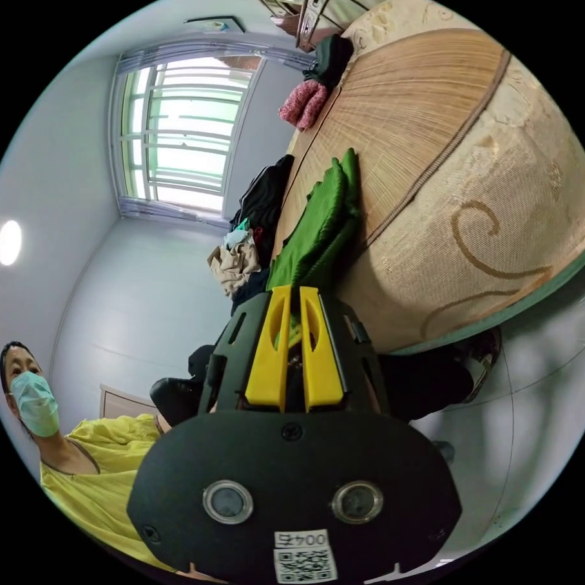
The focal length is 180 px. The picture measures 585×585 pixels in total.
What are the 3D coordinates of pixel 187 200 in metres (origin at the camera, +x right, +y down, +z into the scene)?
(-1.846, -1.624, 2.611)

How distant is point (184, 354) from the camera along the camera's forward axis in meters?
1.812

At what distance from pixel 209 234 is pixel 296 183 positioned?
8.692ft

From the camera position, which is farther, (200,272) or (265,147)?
(200,272)

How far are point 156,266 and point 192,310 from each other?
0.956 m

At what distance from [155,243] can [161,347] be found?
174.0 cm

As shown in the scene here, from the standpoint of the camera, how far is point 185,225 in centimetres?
274.8

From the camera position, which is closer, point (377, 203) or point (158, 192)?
point (377, 203)

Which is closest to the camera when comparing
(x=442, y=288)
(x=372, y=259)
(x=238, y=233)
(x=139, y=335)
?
(x=442, y=288)

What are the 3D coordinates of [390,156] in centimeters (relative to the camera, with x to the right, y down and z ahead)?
(13.7, -19.3, 18.8)

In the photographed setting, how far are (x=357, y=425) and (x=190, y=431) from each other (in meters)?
0.053

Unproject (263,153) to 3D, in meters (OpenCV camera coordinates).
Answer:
(-0.378, -1.779, 1.892)

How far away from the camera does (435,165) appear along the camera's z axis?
120mm

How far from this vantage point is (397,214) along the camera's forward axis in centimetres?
17.5

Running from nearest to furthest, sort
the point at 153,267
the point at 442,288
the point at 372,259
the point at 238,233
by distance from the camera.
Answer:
the point at 442,288, the point at 372,259, the point at 238,233, the point at 153,267

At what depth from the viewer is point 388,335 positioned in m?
0.240

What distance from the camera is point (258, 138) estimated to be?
1706 millimetres

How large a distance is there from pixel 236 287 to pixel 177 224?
2.567 metres

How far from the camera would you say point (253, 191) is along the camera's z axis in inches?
40.50

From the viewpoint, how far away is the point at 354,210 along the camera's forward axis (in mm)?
229

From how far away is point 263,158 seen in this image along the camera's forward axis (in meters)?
1.944

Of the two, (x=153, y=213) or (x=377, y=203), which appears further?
(x=153, y=213)

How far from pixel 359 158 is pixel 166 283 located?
2.686 metres
